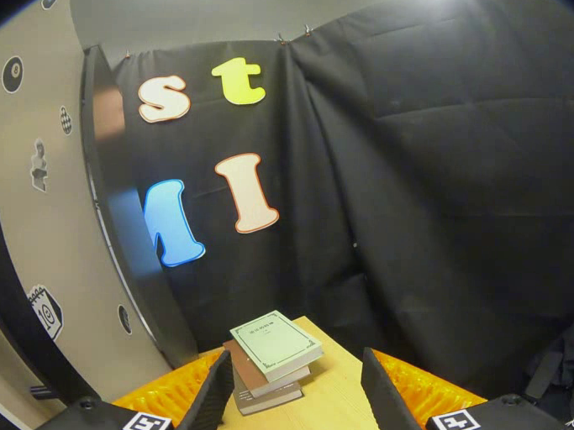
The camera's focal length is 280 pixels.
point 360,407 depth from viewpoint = 43.4 centimeters
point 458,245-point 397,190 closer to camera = point 458,245
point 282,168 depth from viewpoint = 99.1 centimeters
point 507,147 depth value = 49.3 centimeters
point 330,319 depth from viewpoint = 99.2 centimeters
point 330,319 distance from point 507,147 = 93.5 centimeters
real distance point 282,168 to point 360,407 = 89.9 centimeters
